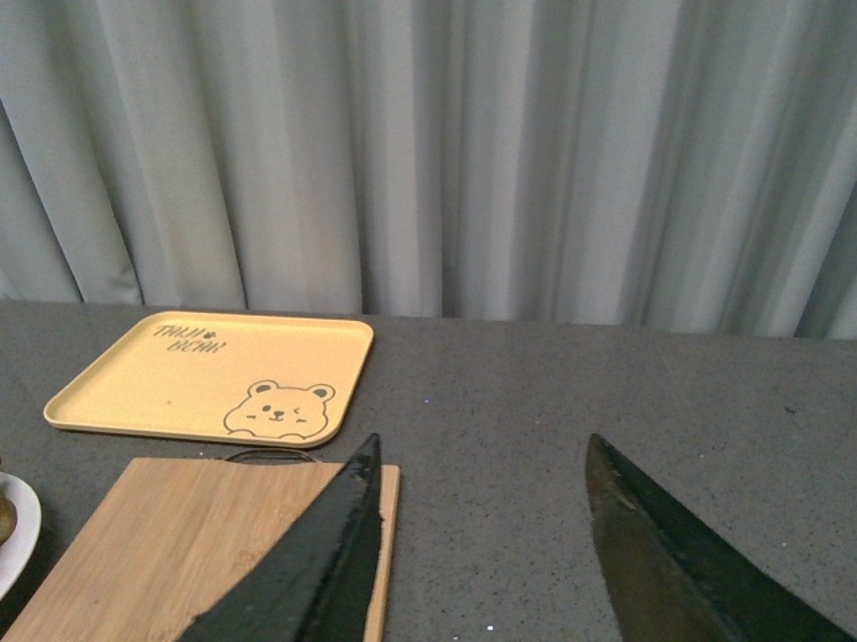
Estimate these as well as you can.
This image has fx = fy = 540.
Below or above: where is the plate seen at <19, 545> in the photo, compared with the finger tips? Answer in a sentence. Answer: The plate seen at <19, 545> appears below the finger tips in the photo.
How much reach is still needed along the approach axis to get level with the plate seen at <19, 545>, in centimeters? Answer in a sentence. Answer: Along where the gripper points, the separation between its tips and the plate seen at <19, 545> is 17.8 cm.
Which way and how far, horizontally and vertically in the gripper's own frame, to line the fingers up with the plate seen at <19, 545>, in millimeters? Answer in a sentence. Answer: To line the gripper up with the plate seen at <19, 545> in its own frame, it should move 308 mm left and 262 mm down.
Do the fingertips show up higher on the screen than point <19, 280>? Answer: No.
